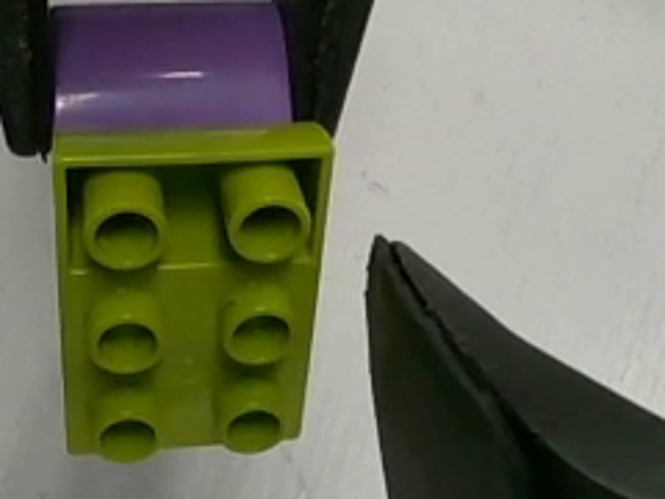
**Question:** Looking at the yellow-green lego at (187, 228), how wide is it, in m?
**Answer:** around 0.031 m

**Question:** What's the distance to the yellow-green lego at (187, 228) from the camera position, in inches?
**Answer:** around 5.0 in

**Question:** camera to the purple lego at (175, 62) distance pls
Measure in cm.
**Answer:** around 14.1 cm

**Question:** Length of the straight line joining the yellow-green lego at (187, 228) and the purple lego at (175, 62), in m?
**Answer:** around 0.024 m

